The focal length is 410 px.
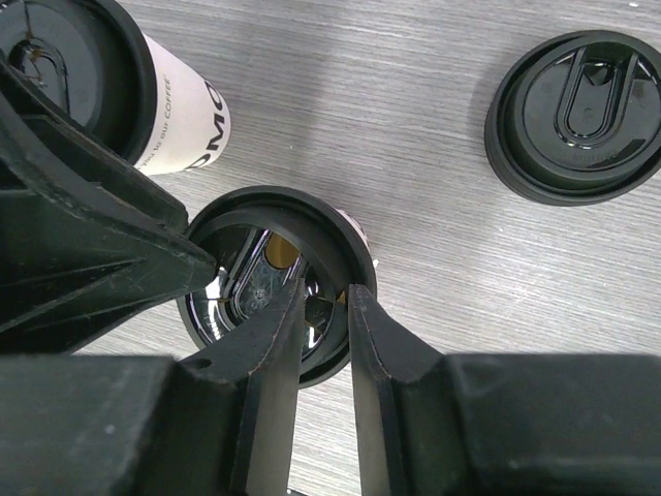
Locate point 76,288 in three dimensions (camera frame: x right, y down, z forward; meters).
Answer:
(-0.073, 0.012, 0.114)

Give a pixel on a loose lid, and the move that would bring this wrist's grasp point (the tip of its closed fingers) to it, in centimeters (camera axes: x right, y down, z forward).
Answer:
(575, 114), offset (12.3, -8.4, 4.9)

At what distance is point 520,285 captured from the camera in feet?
0.837

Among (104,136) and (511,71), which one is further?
(511,71)

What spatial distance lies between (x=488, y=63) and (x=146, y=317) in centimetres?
29.9

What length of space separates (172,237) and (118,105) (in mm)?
71

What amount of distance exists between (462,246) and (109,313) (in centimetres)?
20.2

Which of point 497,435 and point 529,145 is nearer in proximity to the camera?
point 497,435

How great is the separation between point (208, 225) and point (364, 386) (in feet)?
0.333

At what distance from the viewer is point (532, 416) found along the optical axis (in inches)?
1.24

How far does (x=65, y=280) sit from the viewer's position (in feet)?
0.373

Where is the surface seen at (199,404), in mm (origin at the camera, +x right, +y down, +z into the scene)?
(-15, 17, 45)

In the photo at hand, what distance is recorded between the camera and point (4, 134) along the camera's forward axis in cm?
7.6

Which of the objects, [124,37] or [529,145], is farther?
[529,145]

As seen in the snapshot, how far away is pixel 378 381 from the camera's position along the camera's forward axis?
6.3cm

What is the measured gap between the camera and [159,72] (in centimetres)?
18.3

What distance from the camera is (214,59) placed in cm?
27.4

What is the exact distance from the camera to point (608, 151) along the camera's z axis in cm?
19.3
